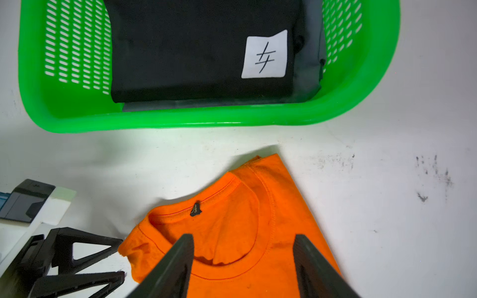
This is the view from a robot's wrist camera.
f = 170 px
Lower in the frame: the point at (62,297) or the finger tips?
The point at (62,297).
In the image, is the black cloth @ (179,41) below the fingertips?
No.
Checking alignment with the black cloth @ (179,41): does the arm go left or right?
Left.
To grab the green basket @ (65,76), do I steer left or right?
Left.
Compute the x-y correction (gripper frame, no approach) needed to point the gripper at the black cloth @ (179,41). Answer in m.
Left by 0.084 m, up by 0.107 m.
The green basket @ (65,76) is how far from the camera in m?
0.212 m.
